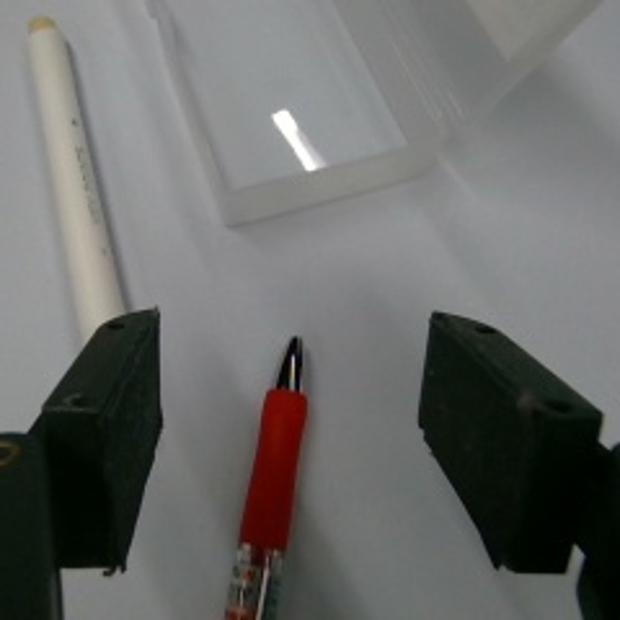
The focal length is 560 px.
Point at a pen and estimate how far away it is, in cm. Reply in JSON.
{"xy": [269, 497], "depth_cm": 13.6}
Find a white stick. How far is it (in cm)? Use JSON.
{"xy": [99, 300], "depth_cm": 15.4}
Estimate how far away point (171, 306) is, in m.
0.163
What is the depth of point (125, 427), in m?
0.077
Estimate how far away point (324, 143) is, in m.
0.185
